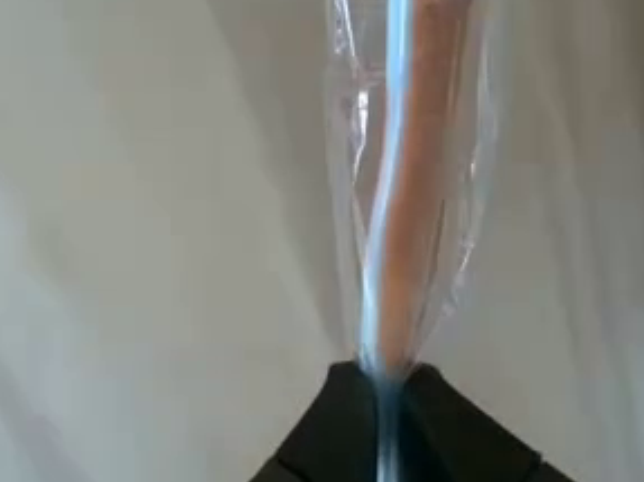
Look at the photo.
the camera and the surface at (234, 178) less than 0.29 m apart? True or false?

True.

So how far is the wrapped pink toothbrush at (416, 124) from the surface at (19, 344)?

Looks like 111 mm.

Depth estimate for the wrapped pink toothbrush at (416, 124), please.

About 113 mm.

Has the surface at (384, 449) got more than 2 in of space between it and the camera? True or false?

True.

